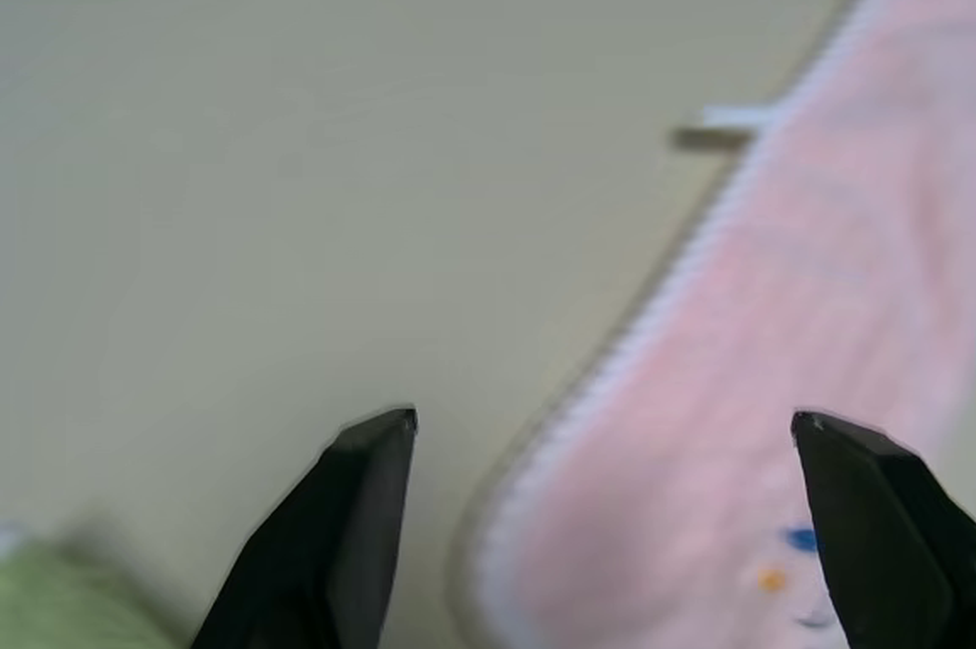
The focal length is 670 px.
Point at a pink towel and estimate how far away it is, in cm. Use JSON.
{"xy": [636, 560], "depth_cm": 22.3}
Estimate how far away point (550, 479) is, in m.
0.234
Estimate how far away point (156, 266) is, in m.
0.271
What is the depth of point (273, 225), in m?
0.282
